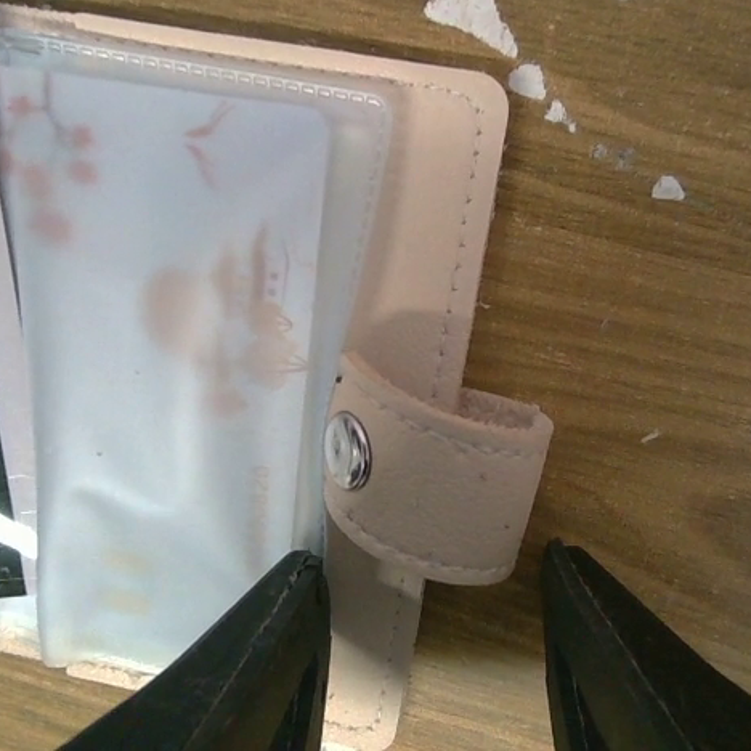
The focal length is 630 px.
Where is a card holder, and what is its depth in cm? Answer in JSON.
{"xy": [390, 225], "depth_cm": 8.3}
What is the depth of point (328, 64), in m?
0.082
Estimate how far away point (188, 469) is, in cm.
9.4
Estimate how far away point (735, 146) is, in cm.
8.1
